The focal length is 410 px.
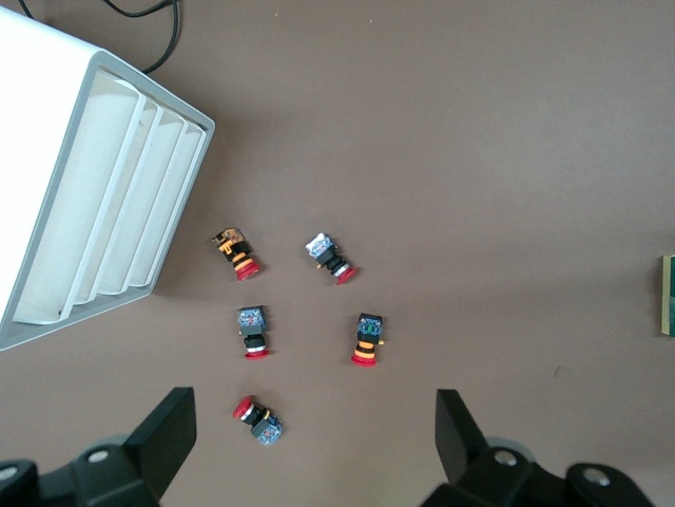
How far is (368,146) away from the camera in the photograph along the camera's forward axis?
61.0 centimetres

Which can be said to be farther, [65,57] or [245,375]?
[245,375]

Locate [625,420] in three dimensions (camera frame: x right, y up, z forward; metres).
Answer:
(0.450, -0.257, 0.639)

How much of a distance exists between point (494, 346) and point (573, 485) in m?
0.577

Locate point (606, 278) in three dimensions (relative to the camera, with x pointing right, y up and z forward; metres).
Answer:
(0.405, -0.031, 0.618)

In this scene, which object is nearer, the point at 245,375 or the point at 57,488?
the point at 57,488

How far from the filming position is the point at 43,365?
0.663m

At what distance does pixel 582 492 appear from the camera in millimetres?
90

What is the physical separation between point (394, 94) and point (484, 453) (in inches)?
22.56

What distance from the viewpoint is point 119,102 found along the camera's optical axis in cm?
38.4

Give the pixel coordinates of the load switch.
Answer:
[669, 293]

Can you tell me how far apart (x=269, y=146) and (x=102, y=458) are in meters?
0.557

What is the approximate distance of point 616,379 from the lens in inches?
24.92

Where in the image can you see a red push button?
(257, 419)

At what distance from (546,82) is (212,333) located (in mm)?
631

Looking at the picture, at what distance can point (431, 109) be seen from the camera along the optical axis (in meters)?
0.602

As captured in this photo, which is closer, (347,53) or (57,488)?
(57,488)

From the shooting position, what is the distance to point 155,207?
0.548m

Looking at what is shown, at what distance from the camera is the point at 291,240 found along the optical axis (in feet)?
2.061
